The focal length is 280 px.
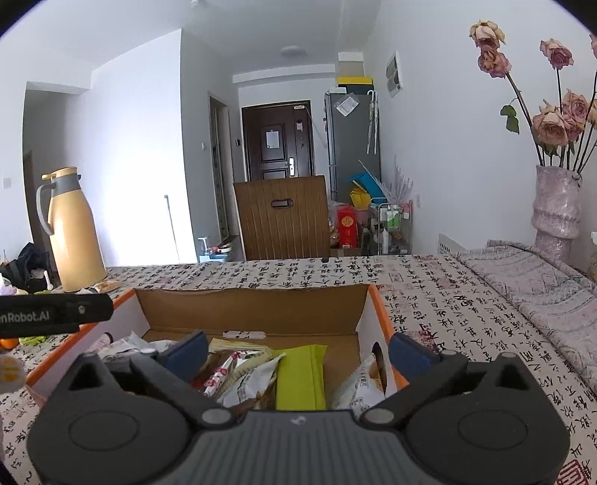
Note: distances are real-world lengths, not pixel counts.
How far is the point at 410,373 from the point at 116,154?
335.6 cm

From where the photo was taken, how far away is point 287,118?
4.176 meters

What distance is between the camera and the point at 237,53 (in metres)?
2.877

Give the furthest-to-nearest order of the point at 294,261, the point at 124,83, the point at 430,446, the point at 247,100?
1. the point at 247,100
2. the point at 124,83
3. the point at 294,261
4. the point at 430,446

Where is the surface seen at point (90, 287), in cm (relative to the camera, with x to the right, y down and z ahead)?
(-52.1, 4.3, 54.6)

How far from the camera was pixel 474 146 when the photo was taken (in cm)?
90.7

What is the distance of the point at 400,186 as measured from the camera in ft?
6.862

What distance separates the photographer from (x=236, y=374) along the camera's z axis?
0.824 ft

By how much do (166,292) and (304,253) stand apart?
0.875 metres

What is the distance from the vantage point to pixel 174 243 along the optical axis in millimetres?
2733

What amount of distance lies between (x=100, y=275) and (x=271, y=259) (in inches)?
28.00

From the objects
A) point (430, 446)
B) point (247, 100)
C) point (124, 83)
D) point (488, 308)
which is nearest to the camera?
point (430, 446)

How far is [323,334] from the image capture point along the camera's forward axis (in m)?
0.342

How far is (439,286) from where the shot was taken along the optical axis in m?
0.447

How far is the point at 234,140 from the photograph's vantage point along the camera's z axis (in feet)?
12.748

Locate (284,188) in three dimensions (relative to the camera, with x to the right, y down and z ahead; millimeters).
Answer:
(-63, -343, 1143)

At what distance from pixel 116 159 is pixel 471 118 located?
320.0 centimetres

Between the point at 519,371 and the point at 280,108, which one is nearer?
the point at 519,371

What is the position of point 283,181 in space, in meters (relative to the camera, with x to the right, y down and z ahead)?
(-0.071, -0.374, 1.143)

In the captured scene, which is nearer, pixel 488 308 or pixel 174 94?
pixel 488 308

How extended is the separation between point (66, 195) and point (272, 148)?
4333 mm

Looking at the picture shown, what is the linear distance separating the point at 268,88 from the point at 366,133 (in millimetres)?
2389

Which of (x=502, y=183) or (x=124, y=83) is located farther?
(x=124, y=83)
